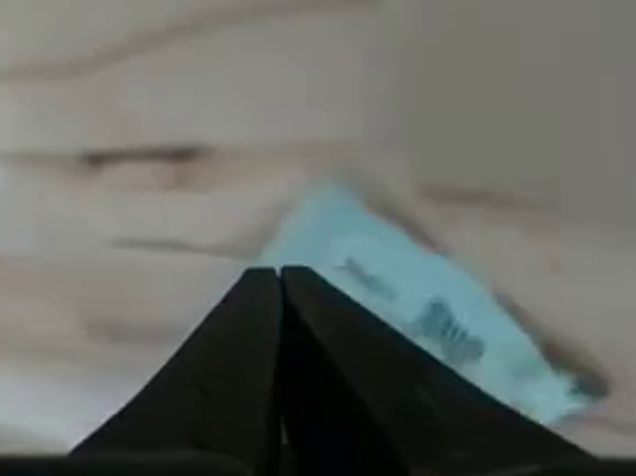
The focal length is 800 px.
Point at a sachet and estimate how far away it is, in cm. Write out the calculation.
Pixel: (309, 238)
Edges: (286, 215), (584, 384)
Size in the image = √((584 − 286)² + (384 − 215)²) = 343 px
Physical size ≈ 5.4 cm
Distance = focal length × physical size ÷ size in the image = 800 × 5.4 ÷ 343 = 12.6 cm
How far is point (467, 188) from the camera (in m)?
0.116
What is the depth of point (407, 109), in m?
0.113
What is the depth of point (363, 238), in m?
0.127
